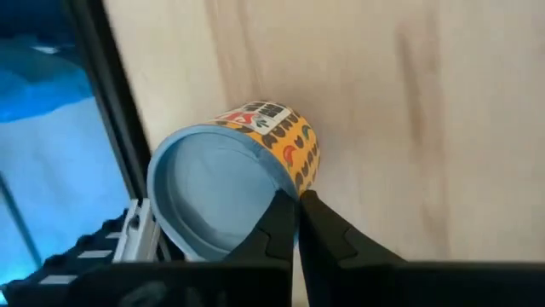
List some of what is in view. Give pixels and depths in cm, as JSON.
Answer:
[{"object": "small can", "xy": [234, 184], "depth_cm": 11.1}]

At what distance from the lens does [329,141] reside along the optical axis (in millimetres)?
161

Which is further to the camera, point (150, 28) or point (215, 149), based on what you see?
point (150, 28)

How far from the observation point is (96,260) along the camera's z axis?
12.56 inches

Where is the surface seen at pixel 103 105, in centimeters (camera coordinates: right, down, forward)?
(-11.8, -3.3, 19.2)

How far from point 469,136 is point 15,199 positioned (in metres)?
2.053

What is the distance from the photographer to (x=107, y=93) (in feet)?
0.618

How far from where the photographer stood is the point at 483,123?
13.7cm

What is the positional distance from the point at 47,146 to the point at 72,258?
1.310 metres

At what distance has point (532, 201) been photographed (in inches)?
5.57

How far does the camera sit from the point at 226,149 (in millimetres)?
107

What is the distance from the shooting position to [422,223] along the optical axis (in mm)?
160

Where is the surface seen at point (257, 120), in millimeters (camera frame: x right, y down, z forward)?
(-5, -12, 109)

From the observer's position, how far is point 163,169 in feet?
0.372

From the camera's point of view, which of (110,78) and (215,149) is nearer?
(215,149)

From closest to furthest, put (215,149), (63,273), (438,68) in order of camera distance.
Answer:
(215,149) → (438,68) → (63,273)

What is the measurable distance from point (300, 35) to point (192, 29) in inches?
2.57

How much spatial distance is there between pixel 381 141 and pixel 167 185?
0.113 m
